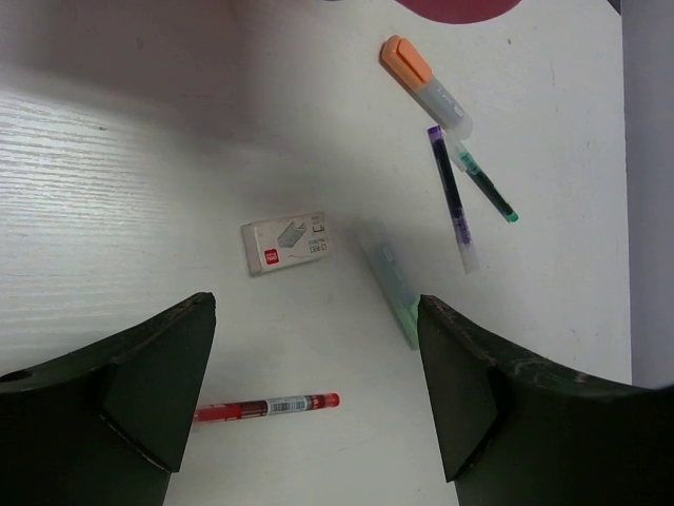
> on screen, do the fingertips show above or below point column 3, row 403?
The fingertips appear above point column 3, row 403 in the picture.
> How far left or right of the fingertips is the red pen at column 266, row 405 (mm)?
Roughly 33 millimetres left for the red pen at column 266, row 405.
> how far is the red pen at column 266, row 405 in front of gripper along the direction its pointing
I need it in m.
Looks like 0.008 metres.
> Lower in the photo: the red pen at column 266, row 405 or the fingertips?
In the photo, the red pen at column 266, row 405 appears lower than the fingertips.
